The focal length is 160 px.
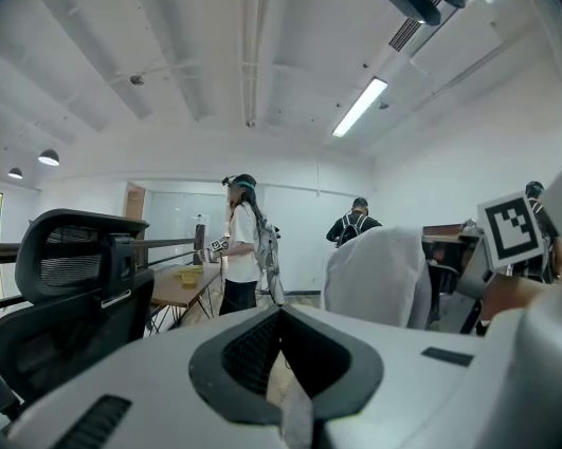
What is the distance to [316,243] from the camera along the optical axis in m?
3.271

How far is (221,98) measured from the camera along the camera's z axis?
239.6cm

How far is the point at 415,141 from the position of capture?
86.73 inches

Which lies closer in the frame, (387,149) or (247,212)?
(247,212)

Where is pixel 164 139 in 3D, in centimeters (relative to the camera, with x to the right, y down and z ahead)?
(-254.0, -186.7, 279.9)

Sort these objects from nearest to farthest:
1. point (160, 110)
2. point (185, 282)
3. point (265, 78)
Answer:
point (185, 282) < point (265, 78) < point (160, 110)

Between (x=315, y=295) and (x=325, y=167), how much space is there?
9.014 ft

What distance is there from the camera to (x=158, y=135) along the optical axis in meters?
2.772

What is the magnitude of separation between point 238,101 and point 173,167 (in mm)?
1859

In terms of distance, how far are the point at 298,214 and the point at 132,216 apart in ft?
15.784

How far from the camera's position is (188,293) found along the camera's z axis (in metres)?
0.925

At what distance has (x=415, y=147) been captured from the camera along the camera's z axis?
2.231 metres

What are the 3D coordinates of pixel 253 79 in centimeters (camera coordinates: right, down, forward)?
(-39.3, -212.0, 184.5)

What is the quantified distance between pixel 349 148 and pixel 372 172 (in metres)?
0.776

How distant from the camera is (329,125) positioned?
9.416 feet

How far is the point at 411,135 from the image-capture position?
89.50 inches

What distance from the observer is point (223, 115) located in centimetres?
285.9

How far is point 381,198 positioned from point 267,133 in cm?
281.4

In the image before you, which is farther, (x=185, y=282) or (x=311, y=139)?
(x=311, y=139)

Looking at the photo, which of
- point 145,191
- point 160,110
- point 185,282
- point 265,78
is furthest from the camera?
point 145,191

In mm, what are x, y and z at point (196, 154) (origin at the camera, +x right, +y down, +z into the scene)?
(-1732, -1441, 2904)

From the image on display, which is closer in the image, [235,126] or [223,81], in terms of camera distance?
[223,81]

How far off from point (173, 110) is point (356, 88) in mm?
3515
